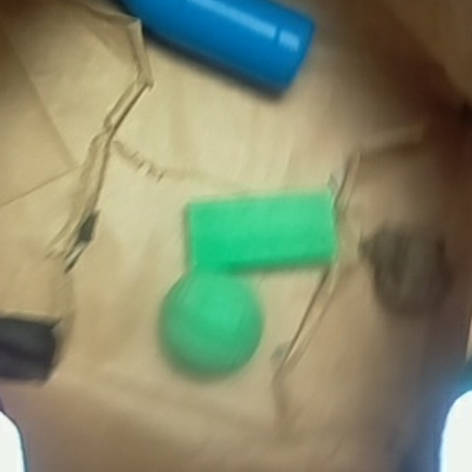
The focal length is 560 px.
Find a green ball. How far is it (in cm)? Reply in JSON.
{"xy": [210, 311], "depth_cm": 20.4}
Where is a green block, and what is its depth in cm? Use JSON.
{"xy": [259, 232], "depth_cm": 23.2}
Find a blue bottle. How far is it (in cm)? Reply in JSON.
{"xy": [210, 17], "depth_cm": 22.8}
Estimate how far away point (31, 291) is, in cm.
23.3
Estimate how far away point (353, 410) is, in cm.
23.8
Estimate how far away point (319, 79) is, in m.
0.25
